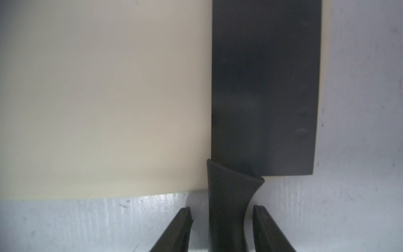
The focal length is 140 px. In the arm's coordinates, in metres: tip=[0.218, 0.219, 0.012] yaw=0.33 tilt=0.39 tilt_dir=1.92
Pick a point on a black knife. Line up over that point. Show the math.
Black knife: at (266, 87)
Going straight down, the gripper lands at: (211, 209)
Offset right in the picture: about 0.034 m
Offset up in the picture: about 0.075 m
Picture right, in the arm's axes = (cos(yaw), sin(yaw)) = (cos(0.33), sin(0.33)) = (0.946, 0.324)
Picture up, in the arm's axes = (-sin(yaw), cos(yaw)) = (-0.324, 0.946)
Move = offset right * picture right + offset up * picture up = 0.034 * (0.946, 0.324) + 0.075 * (-0.324, 0.946) = (0.008, 0.082) m
Target = tip + move = (0.218, 0.219) + (0.008, 0.082) = (0.226, 0.301) m
Length of the move = sqrt(0.008^2 + 0.082^2) = 0.082 m
Lined up already (within 0.02 m)? 0.082 >= 0.02, so no
